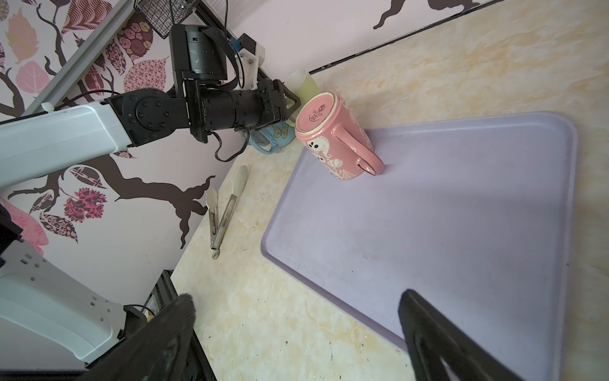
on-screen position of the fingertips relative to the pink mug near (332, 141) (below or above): below
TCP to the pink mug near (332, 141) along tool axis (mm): 241
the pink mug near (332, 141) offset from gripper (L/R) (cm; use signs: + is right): 4.9
